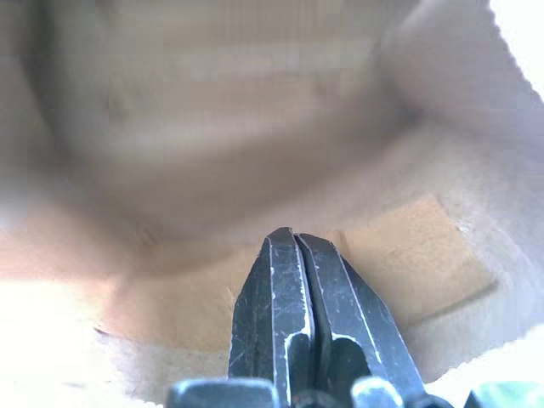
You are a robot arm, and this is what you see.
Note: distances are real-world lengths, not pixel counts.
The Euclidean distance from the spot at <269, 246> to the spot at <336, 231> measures 35 millimetres.
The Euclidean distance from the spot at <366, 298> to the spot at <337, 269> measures 9 millimetres.
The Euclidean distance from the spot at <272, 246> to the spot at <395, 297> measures 37 millimetres.
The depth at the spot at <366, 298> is 68 millimetres.
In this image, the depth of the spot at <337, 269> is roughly 73 millimetres.
